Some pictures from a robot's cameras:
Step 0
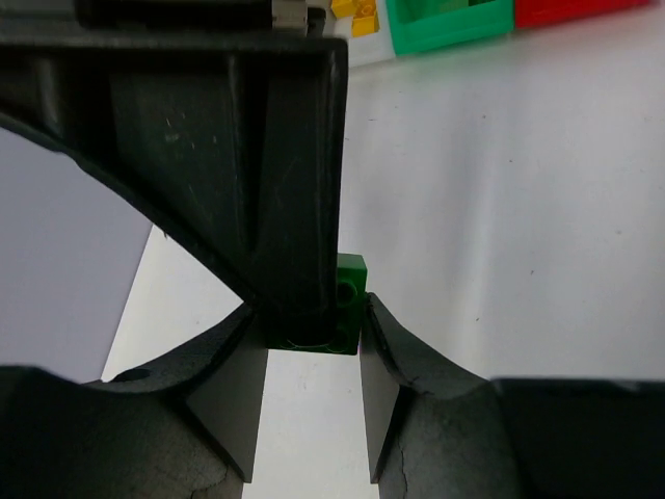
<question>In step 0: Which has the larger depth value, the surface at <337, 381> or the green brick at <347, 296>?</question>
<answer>the surface at <337, 381></answer>
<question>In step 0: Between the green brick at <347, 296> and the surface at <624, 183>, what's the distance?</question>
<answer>30.2 cm</answer>
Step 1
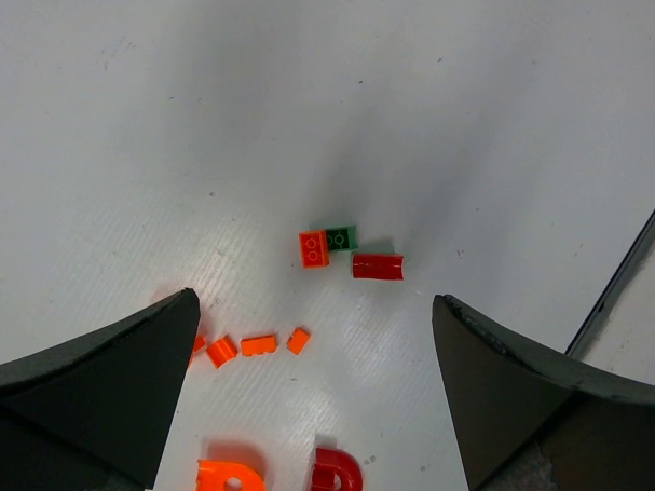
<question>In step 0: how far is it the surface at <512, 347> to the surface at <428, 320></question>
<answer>7.1 cm</answer>
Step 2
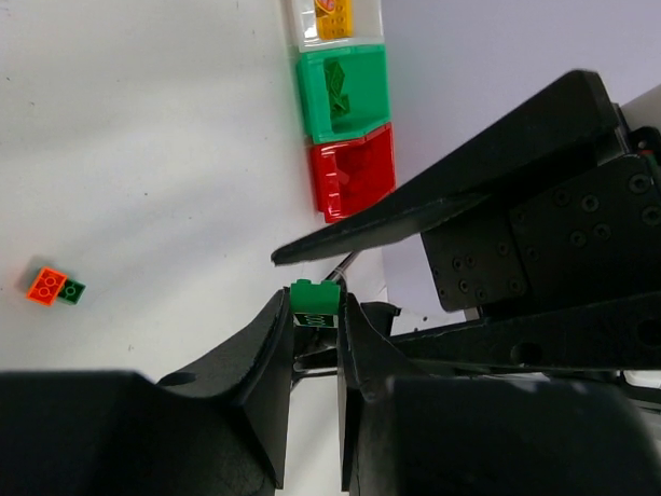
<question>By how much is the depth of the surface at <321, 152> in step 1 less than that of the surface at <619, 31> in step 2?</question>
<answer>29.5 cm</answer>
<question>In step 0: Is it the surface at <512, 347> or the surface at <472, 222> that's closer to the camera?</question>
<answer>the surface at <512, 347></answer>
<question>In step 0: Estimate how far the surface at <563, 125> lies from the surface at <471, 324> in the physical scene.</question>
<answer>19.6 cm</answer>
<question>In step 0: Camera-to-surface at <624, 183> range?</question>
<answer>31.9 cm</answer>
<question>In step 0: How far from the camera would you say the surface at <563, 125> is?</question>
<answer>35.7 cm</answer>
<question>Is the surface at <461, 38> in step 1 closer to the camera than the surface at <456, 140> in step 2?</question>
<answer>yes</answer>
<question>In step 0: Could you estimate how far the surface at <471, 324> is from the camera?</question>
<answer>33.8 cm</answer>
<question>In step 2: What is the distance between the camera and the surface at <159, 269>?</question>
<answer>40.0 cm</answer>
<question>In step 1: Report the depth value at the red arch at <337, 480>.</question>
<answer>30.1 cm</answer>
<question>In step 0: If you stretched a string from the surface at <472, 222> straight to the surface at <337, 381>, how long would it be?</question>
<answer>19.0 cm</answer>
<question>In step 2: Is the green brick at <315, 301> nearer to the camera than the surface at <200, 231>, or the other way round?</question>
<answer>the green brick at <315, 301></answer>
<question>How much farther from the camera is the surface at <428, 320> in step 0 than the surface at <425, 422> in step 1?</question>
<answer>4.9 cm</answer>
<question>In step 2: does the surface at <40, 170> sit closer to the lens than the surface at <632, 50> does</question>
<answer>yes</answer>
